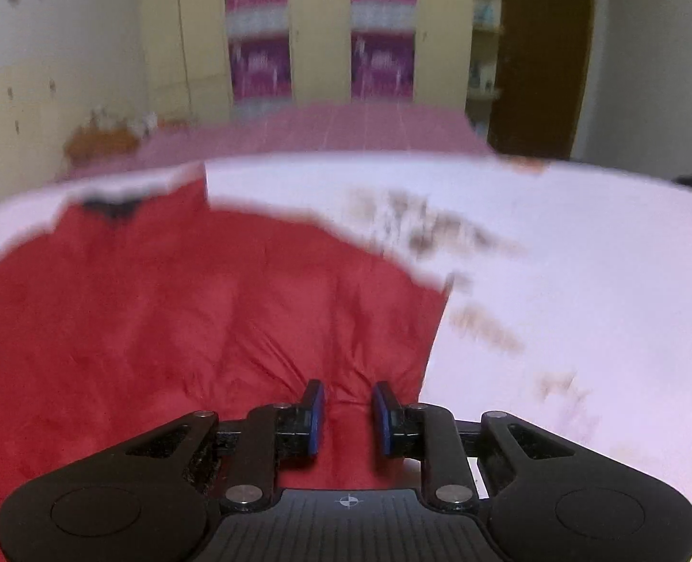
Operator: Say how much deeper the spot at pixel x=176, y=64 sits than the spot at pixel x=470, y=368. Use inches. Reply in plain English.
Robot: Along the optical axis, the spot at pixel x=176, y=64 lies beyond the spot at pixel x=470, y=368 by 62.8 in.
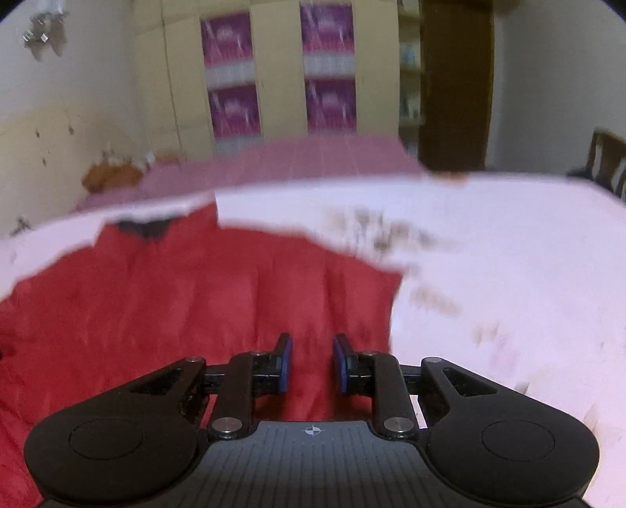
Operator: Say how much deeper the spot at pixel x=337, y=35 sits than the spot at pixel x=172, y=316. Use inches. Reply in plain English.
Robot: Along the optical axis, the spot at pixel x=337, y=35 lies beyond the spot at pixel x=172, y=316 by 54.2 in.
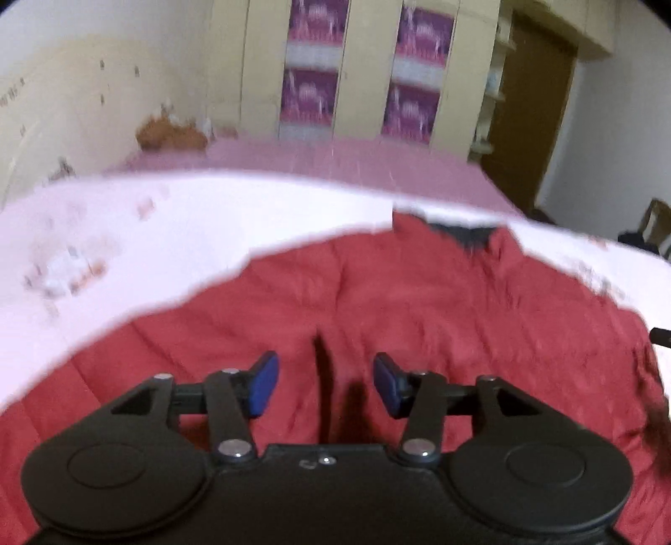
Operator: Say how much deeper the spot at pixel x=455, y=81 sits than the spot at pixel x=160, y=265. Use inches. Reply in plain English.
Robot: Along the optical axis, the spot at pixel x=455, y=81 lies beyond the spot at pixel x=160, y=265 by 58.8 in.
